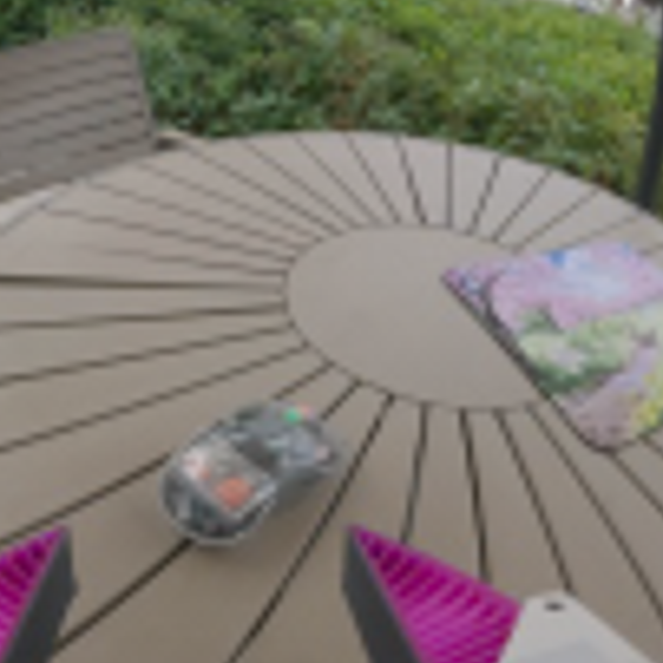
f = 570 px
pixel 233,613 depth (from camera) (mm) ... 229
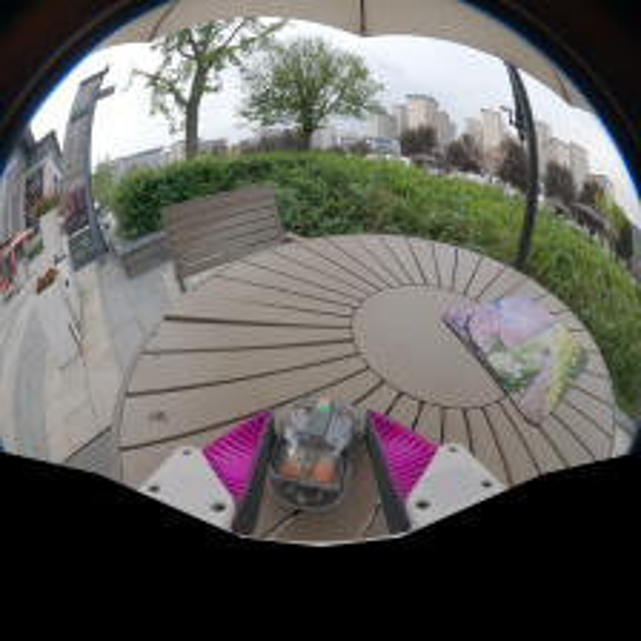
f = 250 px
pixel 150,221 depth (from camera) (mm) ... 2484
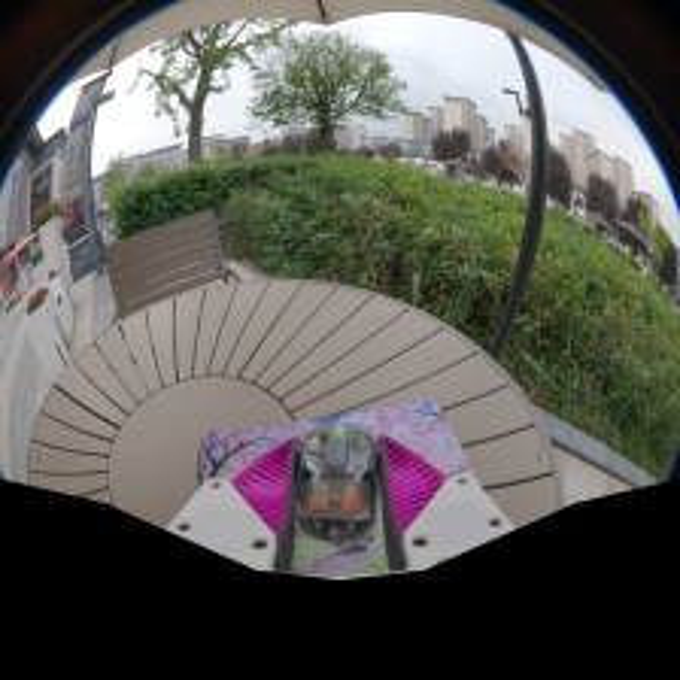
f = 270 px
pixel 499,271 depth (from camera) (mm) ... 1180
